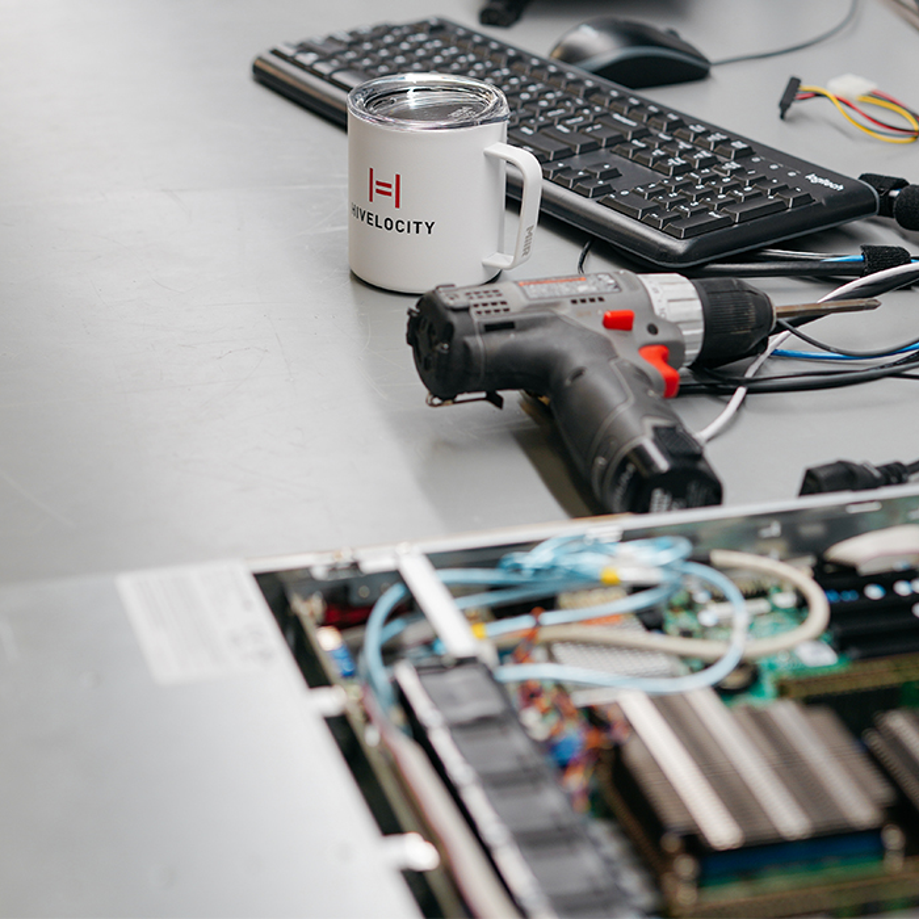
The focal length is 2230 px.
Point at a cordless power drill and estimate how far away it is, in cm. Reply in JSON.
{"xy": [600, 366], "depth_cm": 112.3}
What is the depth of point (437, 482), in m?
1.122
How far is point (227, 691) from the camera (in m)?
0.939
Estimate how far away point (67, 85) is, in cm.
157.0
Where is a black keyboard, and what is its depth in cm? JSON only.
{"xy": [595, 147], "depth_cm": 139.3}
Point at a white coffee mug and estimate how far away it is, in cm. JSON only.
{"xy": [432, 183], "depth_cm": 123.4}
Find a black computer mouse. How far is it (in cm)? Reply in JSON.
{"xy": [630, 53], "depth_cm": 155.8}
